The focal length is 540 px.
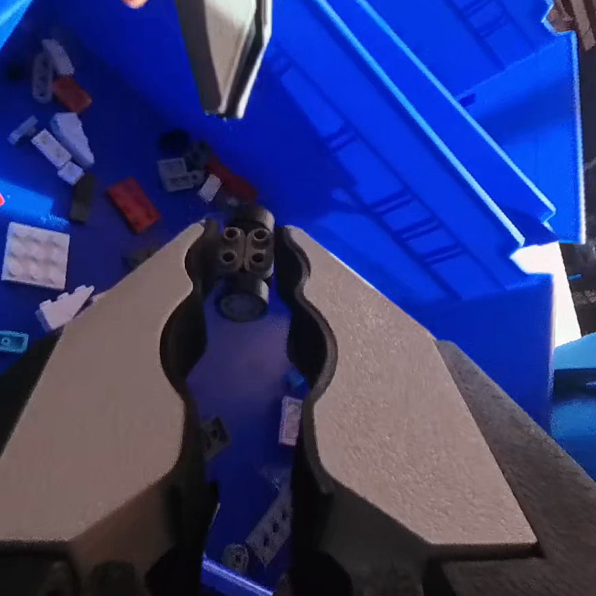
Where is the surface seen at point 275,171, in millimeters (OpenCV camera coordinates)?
(-13, -66, 279)

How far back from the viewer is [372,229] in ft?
1.000

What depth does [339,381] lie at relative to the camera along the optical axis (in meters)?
0.089

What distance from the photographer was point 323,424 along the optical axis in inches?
3.18

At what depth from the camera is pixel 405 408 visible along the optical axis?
8.5 cm

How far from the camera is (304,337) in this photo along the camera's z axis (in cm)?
10.7

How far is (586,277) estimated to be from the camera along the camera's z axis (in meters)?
2.196

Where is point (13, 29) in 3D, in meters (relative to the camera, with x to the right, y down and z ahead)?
(-0.109, -0.103, 0.197)

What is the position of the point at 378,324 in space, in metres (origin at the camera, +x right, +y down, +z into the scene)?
(0.014, 0.005, 0.102)

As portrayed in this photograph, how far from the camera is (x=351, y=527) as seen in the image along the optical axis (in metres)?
0.071

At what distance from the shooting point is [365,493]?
7.1 centimetres

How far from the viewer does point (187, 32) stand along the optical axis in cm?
12.7
